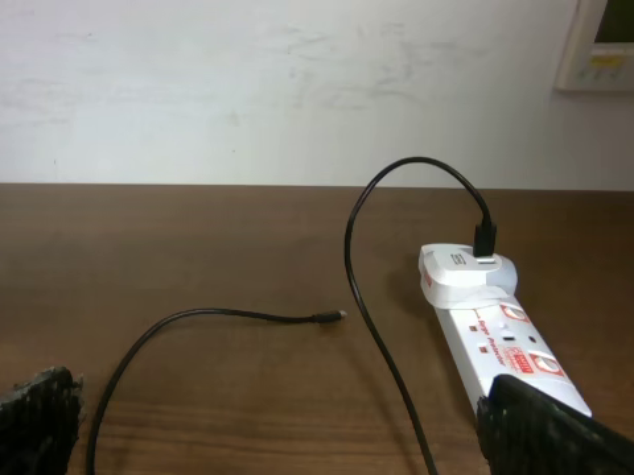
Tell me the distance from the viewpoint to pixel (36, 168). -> Somewhere near 23.5 inches.
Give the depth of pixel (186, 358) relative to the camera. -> Pixel (186, 358) sits about 12.8 inches away.
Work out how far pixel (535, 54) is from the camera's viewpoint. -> About 21.6 inches from the camera.
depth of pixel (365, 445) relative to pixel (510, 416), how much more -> About 7.2 inches further away.
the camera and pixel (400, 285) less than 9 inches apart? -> no
